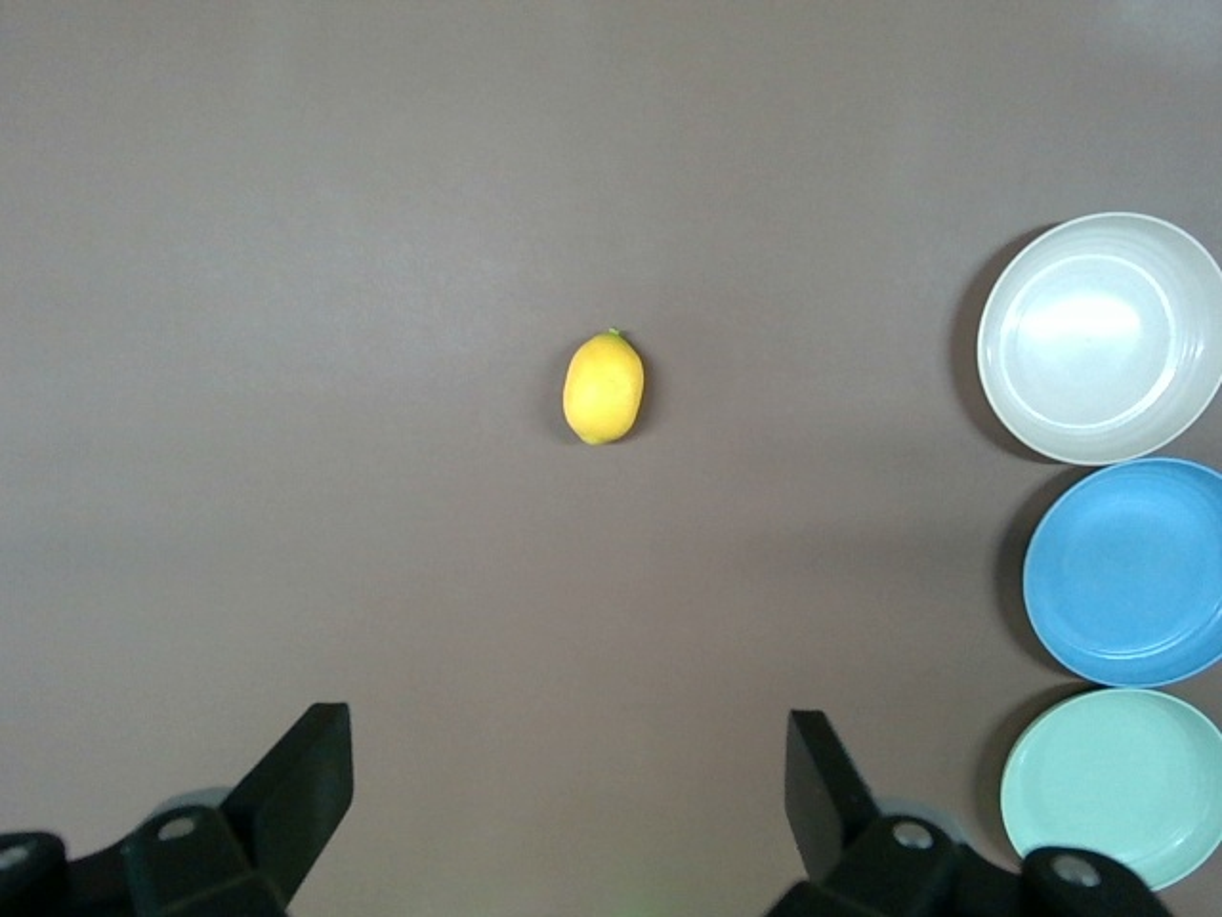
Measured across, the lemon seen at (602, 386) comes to 6.3 centimeters.
